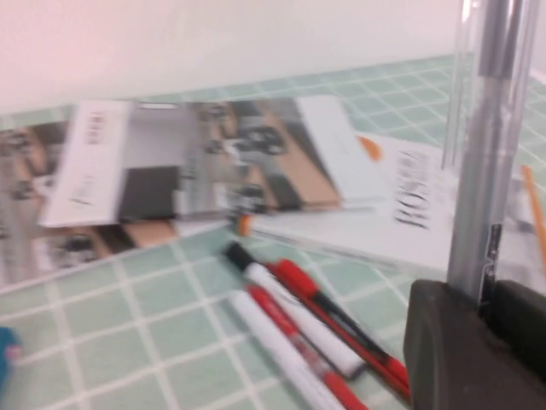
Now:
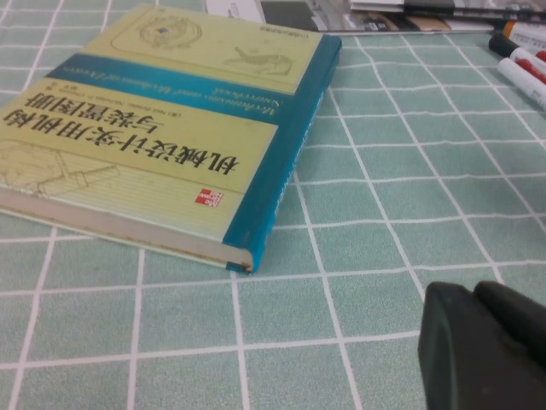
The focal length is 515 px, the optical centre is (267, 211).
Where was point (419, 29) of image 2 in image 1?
[138, 246]
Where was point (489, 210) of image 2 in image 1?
out of view
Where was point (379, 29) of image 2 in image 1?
[84, 261]
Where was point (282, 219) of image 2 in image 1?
out of view
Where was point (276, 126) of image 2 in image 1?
out of view
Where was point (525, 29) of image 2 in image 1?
[264, 224]
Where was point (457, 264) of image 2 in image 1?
out of view
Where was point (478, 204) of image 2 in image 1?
out of view
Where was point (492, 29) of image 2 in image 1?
[231, 223]
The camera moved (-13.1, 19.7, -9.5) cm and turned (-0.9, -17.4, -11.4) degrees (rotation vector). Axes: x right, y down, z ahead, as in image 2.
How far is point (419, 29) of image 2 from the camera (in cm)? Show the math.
In image 1: (138, 246)
Lens distortion: small
Without the rotation = (138, 246) rotated by (0.9, 17.4, 11.4) degrees = (293, 227)
Parallax in y = 227 − 29 = 198 px
Pixels from centre = 227 − 211 = 16 px
Depth = (focal length × move down − pixels from centre × move ahead) / parallax = (515 × 19.7 − 16 × (-9.5)) / 198 = (10145.5 − (-152)) / 198 = 10297.5 / 198 = 52.0 cm
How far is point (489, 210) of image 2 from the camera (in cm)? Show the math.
In image 1: out of view, so can't triangulate
Depth by eye ≈ 32.8 cm
